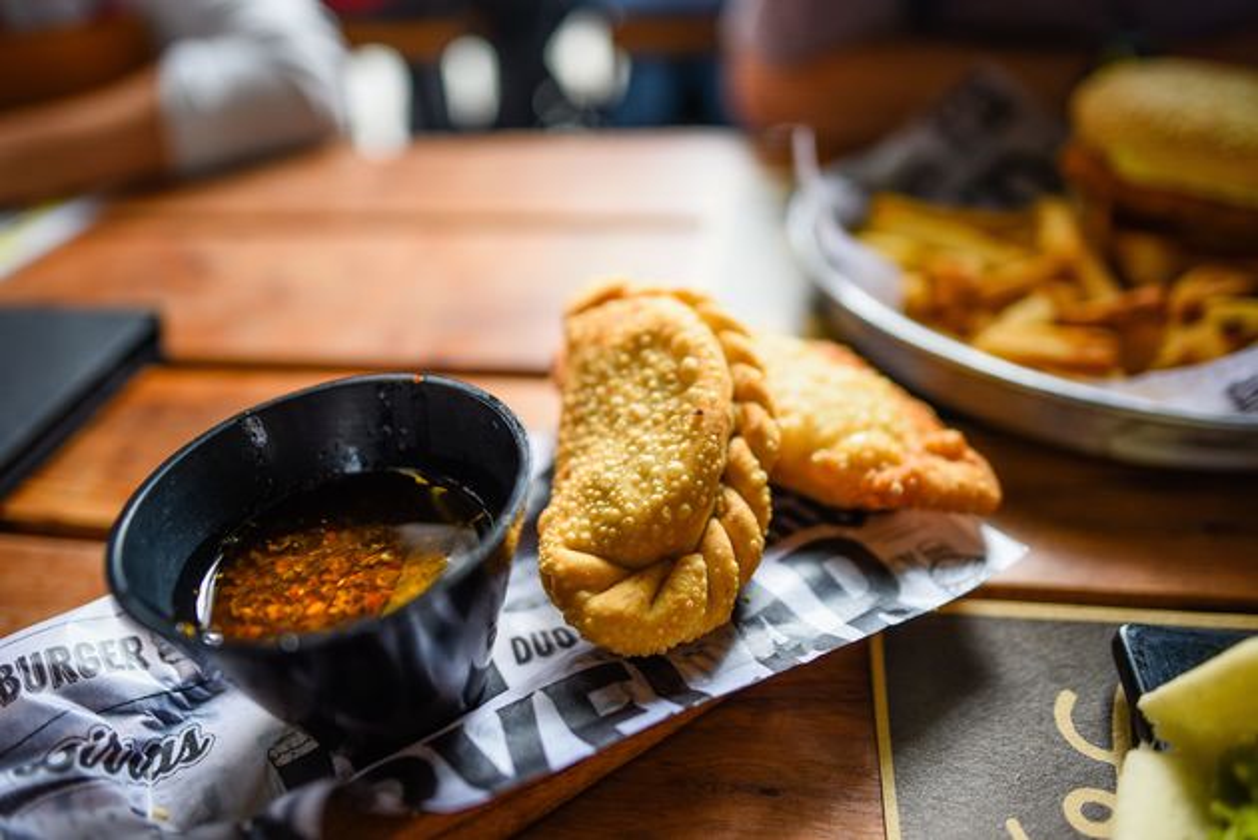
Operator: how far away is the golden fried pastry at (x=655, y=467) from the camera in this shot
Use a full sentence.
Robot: From the lens, the golden fried pastry at (x=655, y=467) is about 257 mm away.
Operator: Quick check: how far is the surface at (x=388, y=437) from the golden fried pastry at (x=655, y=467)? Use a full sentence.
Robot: Measured in 3D, the distance from the surface at (x=388, y=437) to the golden fried pastry at (x=655, y=467) is 57 mm.
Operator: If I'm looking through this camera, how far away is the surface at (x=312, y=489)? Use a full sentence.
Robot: Seen from the camera, the surface at (x=312, y=489) lies at a depth of 265 mm.
